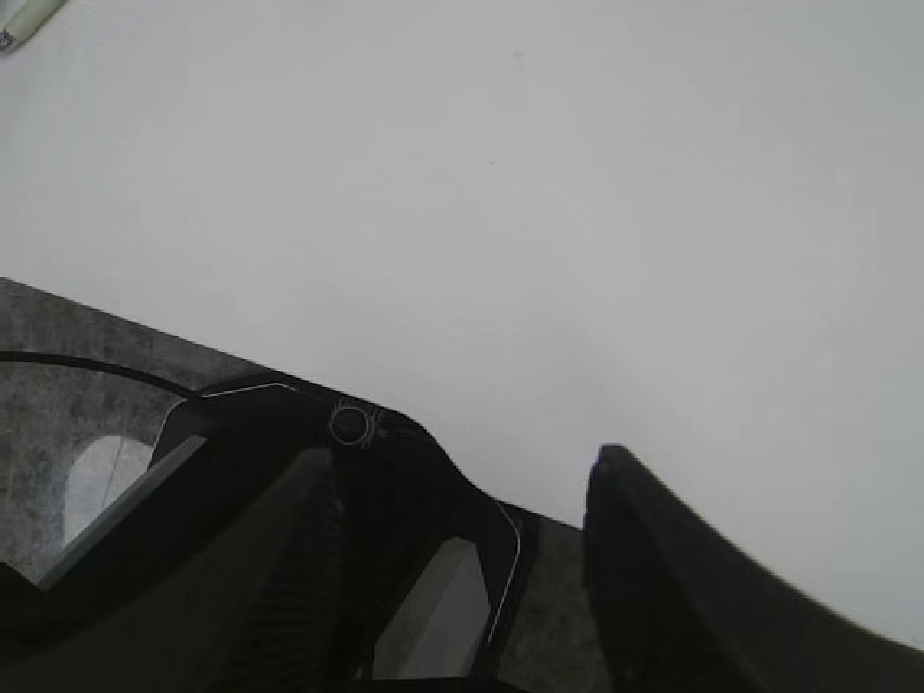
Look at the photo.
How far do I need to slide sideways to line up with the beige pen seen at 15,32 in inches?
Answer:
left: 9.3 in
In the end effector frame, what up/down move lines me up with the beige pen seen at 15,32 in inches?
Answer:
up: 2.2 in
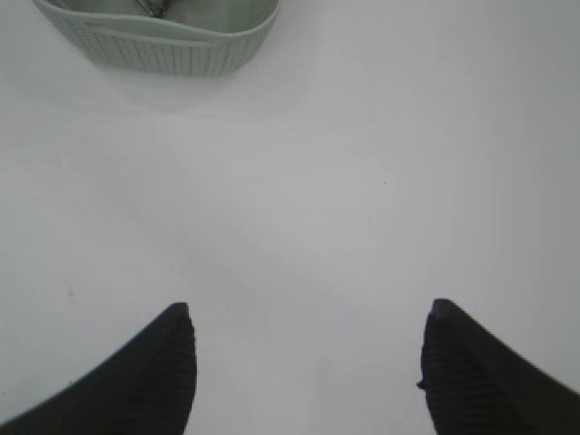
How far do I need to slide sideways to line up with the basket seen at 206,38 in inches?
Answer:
left: 2.1 in
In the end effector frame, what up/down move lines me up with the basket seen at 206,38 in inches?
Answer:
up: 2.1 in
